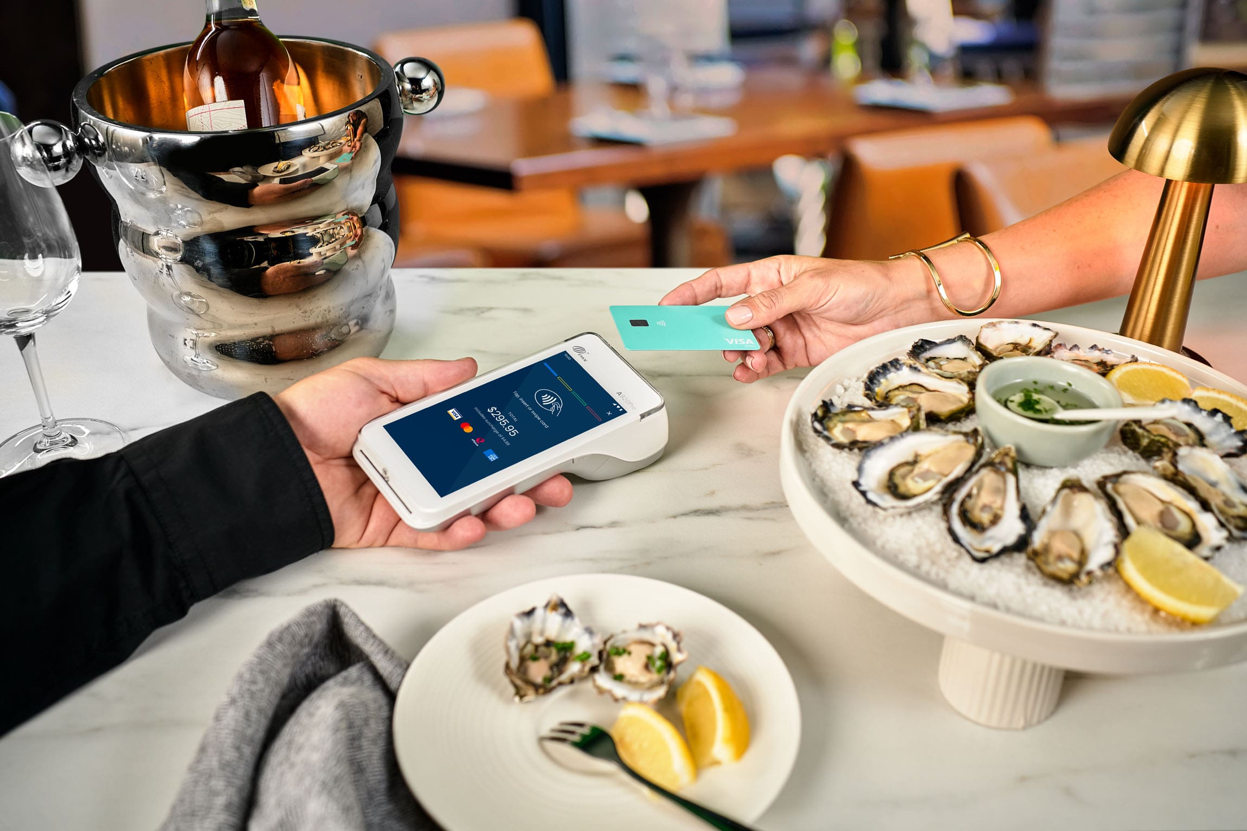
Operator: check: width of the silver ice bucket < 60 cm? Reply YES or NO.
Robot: YES.
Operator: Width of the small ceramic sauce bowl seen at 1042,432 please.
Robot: 7.1 cm.
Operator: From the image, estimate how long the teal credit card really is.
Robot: 8.7 cm.
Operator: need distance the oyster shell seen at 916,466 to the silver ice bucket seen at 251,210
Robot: 40.3 cm.
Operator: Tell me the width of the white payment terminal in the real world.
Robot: 6.7 cm.
